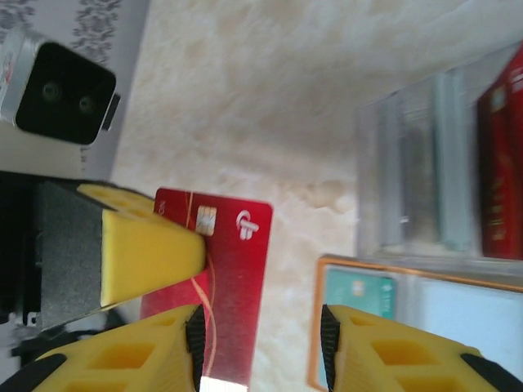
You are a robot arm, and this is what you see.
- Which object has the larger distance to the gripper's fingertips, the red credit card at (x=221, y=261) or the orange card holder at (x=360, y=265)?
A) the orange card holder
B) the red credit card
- A
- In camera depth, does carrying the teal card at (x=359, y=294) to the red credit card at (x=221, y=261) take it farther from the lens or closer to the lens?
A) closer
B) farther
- A
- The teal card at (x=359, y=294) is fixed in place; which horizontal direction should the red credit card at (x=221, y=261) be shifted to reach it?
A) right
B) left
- A
